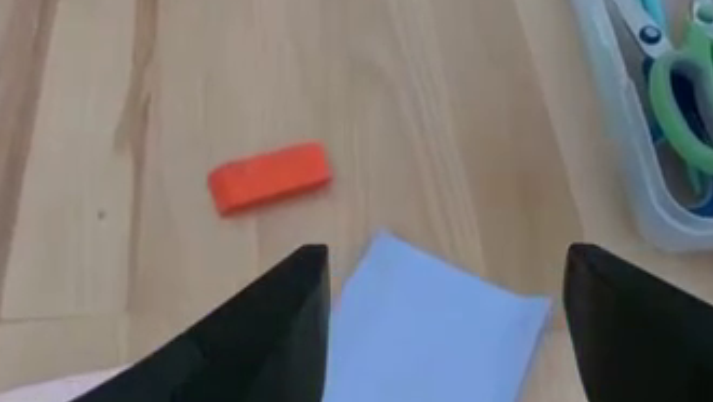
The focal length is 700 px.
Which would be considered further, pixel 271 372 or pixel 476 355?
pixel 476 355

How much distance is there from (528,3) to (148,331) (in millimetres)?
255

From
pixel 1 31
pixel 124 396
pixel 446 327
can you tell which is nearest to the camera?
pixel 124 396

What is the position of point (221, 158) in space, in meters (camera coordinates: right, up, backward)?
(-0.058, 0.019, -0.303)

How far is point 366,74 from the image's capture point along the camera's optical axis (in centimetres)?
33.5

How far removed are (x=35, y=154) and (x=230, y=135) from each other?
0.263 feet

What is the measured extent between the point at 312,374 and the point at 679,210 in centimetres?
22.7

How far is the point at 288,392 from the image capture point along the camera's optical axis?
7.9 centimetres

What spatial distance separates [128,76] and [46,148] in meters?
0.049

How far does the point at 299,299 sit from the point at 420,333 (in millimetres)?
190

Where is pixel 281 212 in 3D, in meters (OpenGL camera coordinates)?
(-0.031, -0.005, -0.293)

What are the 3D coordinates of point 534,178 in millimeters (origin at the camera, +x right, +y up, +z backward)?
(81, 11, -315)

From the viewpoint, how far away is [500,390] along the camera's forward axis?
0.258 meters

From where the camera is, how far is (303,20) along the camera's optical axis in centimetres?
34.8

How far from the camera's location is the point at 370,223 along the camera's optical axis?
295 millimetres

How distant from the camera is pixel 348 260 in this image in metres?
0.286

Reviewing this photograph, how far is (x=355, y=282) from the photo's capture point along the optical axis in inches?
10.94

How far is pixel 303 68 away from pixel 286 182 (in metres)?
0.068

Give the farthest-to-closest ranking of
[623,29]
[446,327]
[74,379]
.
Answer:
[623,29], [446,327], [74,379]

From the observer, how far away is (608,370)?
91 mm

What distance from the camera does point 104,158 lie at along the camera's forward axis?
0.974 ft

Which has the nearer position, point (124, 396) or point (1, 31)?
point (124, 396)

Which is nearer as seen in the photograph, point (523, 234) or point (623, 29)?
point (523, 234)
